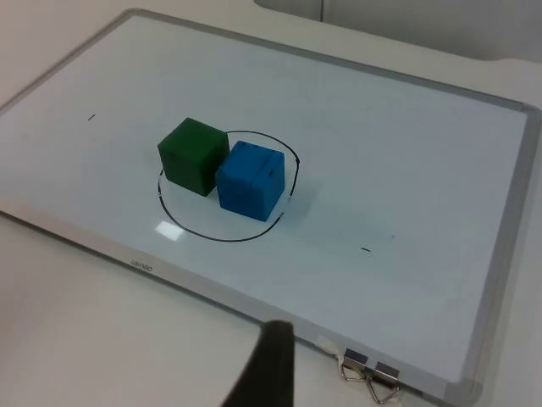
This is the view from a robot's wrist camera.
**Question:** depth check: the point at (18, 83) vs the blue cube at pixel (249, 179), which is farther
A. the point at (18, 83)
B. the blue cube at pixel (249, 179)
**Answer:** A

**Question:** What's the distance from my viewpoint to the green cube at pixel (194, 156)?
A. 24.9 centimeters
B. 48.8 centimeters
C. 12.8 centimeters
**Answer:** B

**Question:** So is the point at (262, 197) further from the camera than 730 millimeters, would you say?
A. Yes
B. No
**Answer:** B

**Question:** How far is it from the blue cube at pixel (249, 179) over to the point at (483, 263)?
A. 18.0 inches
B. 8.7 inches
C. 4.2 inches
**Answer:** B

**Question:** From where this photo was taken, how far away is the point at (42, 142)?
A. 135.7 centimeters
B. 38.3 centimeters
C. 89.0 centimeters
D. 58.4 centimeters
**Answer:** D

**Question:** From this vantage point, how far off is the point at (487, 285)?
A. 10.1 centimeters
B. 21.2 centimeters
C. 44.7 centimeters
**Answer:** C

